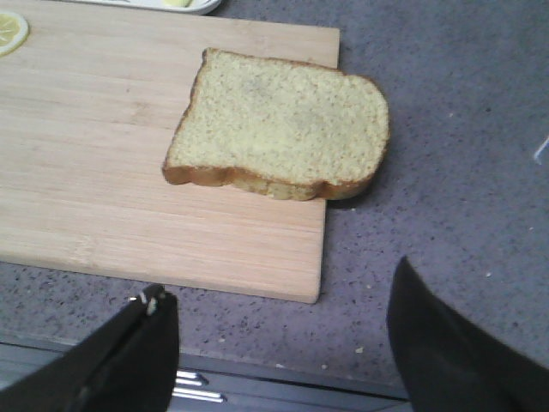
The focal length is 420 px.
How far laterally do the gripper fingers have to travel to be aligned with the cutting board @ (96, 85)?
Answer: Left 14.0 cm
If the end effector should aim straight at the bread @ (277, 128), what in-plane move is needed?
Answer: Left 0.1 cm, up 1.3 cm
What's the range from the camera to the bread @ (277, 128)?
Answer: 28.7 cm
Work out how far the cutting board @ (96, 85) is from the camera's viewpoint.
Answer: 32.9 cm
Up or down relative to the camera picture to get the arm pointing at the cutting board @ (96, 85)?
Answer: Up
